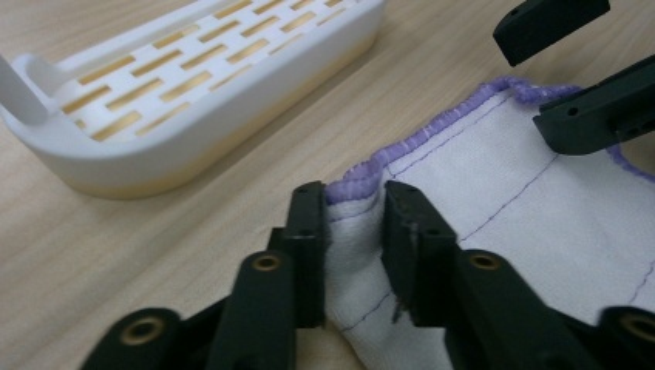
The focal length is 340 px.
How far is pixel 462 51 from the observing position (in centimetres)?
18.0

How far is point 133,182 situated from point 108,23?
10.2cm

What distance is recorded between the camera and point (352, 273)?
0.089 meters

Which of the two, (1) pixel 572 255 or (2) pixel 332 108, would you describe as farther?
(2) pixel 332 108

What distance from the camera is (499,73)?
0.175m

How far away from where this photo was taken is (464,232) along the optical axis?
4.02 inches

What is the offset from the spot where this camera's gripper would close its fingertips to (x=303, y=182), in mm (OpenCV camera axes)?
(-19, -8, 12)

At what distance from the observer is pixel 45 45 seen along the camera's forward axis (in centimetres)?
14.6

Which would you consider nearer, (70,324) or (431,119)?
(70,324)

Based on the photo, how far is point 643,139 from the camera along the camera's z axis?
0.524ft

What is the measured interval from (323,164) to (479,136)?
60 mm

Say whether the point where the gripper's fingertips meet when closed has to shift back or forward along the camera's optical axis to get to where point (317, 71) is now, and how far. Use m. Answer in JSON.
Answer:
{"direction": "forward", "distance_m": 0.029}

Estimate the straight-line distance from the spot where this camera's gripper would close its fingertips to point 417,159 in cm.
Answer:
2.8

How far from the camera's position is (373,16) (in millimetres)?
152

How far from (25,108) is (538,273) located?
15.0 centimetres

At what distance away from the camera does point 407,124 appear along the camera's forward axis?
0.147 m

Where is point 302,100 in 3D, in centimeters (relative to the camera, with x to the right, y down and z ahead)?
(-1.1, -3.7, 14.6)

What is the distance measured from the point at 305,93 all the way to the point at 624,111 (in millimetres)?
112

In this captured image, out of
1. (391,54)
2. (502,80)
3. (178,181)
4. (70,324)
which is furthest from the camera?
(391,54)

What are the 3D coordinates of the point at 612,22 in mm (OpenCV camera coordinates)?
(183, -105, 214)

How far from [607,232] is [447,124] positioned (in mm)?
62

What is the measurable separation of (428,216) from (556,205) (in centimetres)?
6.0

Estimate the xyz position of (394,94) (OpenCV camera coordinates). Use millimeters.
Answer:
(31, -42, 156)

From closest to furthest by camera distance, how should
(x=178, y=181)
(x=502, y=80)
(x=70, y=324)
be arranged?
(x=70, y=324)
(x=178, y=181)
(x=502, y=80)

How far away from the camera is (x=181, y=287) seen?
3.98 inches

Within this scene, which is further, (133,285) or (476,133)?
(476,133)

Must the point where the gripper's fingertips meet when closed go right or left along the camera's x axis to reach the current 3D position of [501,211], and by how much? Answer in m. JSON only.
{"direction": "right", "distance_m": 0.045}
